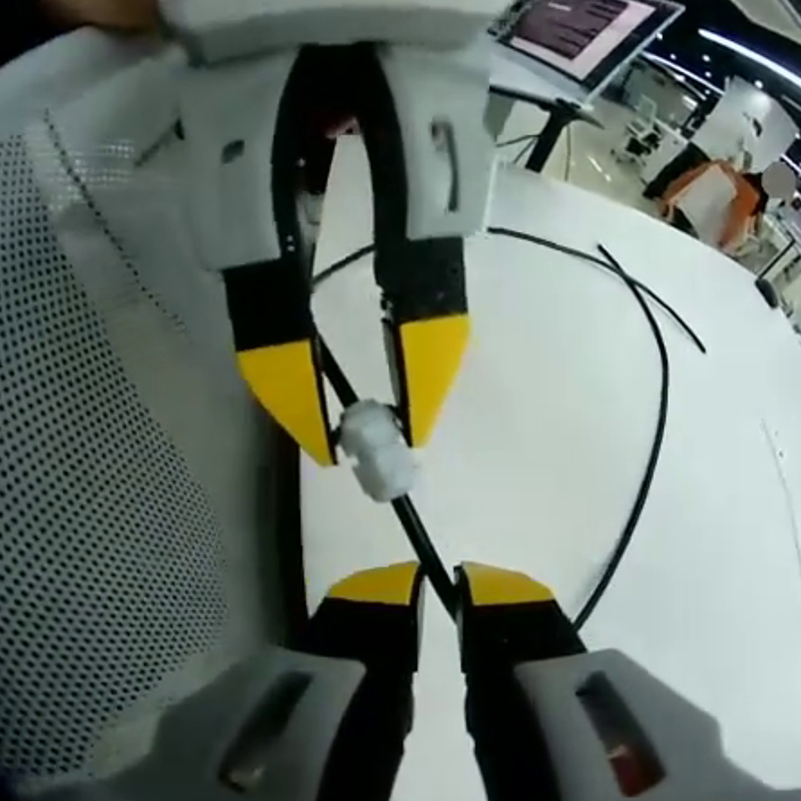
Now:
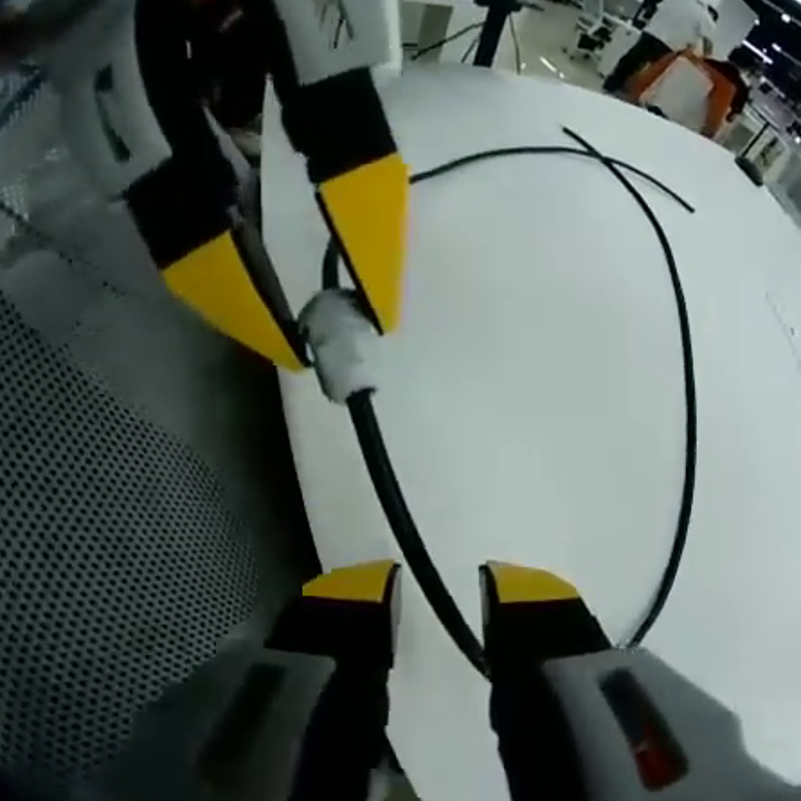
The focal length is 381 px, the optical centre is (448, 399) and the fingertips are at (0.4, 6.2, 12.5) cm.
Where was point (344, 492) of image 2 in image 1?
[327, 540]
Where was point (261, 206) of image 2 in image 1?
[311, 270]
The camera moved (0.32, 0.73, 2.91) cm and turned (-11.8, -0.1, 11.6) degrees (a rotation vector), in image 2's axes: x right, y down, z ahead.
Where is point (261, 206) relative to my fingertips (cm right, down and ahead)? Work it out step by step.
Same point in image 1: (311, 270)
Lens distortion: too large to triangulate
Depth ≈ 22.5 cm
Right of the camera ≈ -13.4 cm
Down from the camera ≈ -13.9 cm
Offset = (right, down, depth) − fingertips = (-13.4, -13.9, 22.5) − (0.4, 6.2, 12.5) = (-13.8, -20.1, 10.0) cm
Would closing now pinch that exact spot? no
